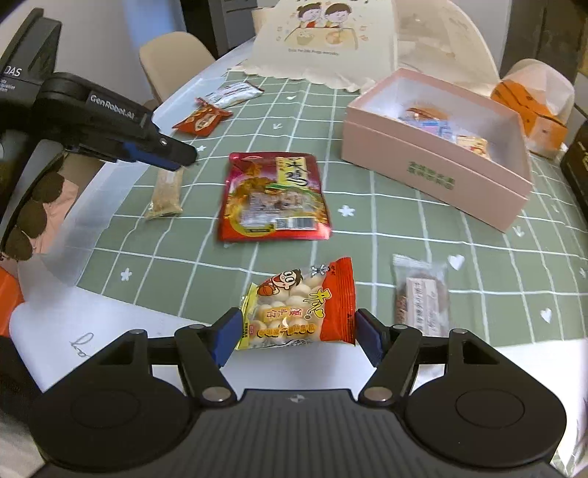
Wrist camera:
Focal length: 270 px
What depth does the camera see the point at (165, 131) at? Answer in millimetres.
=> 380 mm.
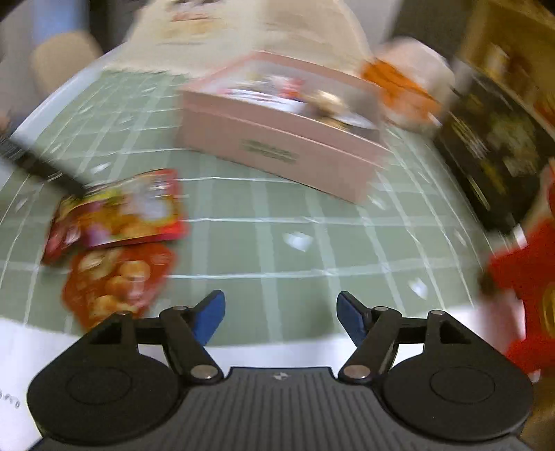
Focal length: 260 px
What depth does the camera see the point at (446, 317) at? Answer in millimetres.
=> 78 mm.
